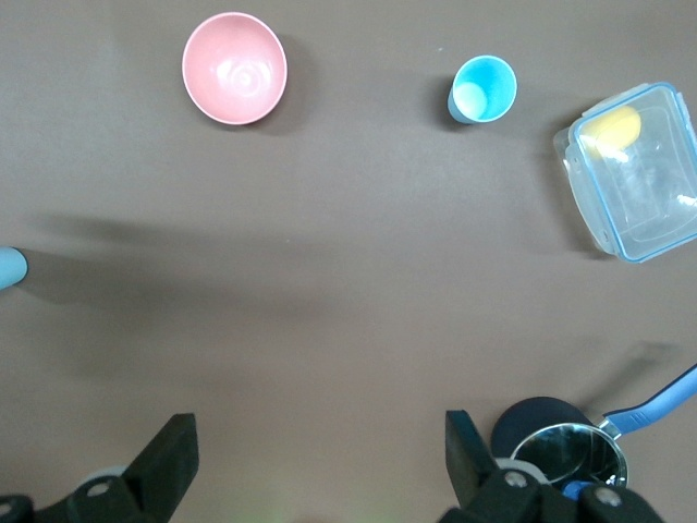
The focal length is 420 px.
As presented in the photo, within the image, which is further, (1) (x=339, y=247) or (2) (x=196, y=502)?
(2) (x=196, y=502)

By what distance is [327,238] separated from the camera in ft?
2.025

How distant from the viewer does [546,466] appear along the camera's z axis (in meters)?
0.638

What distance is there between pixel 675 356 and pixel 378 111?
580mm

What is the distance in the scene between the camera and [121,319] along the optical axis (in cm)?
64.9

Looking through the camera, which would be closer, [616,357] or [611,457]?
[611,457]

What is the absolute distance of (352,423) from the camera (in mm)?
671

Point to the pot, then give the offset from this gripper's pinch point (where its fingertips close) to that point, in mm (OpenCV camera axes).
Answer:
[569,450], offset (336, 220, 460)

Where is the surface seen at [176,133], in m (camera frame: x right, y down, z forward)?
(-0.247, -0.184, 0.595)

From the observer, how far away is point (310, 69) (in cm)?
57.5

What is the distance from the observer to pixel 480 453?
0.118 metres

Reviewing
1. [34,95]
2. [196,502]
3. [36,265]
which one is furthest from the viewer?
[196,502]

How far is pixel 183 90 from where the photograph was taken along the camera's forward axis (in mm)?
584

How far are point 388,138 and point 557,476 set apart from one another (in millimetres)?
572

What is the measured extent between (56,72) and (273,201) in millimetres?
350

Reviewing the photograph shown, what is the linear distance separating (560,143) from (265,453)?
64.9 centimetres

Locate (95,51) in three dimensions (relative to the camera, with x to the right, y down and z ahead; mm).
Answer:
(-354, -293, 578)

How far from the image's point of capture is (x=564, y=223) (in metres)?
0.605
